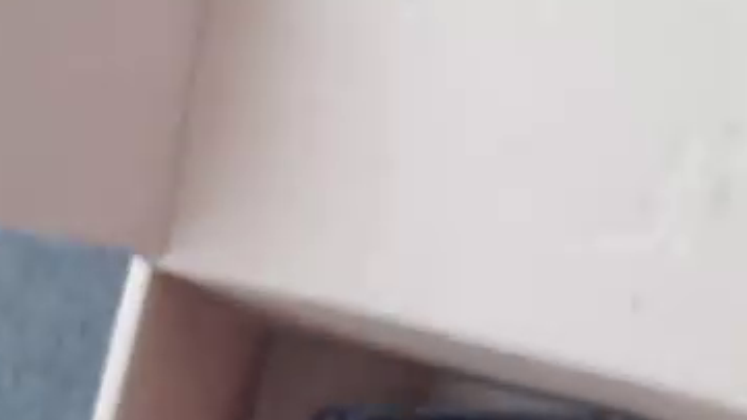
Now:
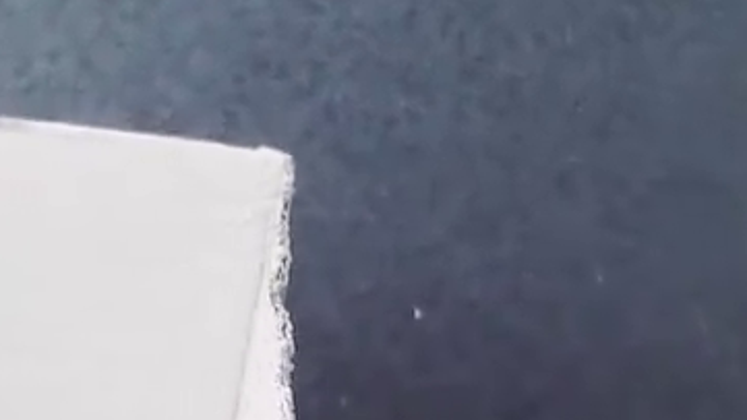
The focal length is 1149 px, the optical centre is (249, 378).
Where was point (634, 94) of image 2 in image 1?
out of view
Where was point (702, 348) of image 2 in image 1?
out of view
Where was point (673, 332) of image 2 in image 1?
out of view
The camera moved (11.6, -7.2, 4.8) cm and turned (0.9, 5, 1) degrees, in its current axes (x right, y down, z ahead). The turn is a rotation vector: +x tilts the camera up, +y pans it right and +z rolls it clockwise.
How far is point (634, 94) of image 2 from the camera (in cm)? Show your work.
In image 1: out of view, so can't triangulate
Depth ~ 27.3 cm
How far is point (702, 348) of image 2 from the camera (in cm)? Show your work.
In image 1: out of view, so can't triangulate
Depth ~ 25.9 cm
